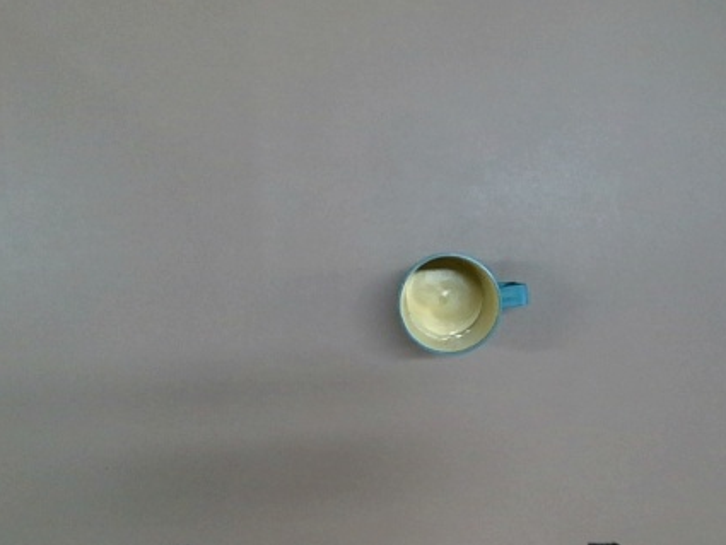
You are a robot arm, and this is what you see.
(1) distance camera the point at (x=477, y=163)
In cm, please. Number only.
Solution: 61.0
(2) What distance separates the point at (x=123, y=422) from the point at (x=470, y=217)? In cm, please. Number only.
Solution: 37.7
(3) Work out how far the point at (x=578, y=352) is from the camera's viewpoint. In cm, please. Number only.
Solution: 60.3
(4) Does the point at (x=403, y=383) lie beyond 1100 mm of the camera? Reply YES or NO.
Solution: NO
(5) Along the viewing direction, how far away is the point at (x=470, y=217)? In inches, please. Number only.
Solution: 24.0
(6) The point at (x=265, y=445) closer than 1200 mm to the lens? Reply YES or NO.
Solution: YES
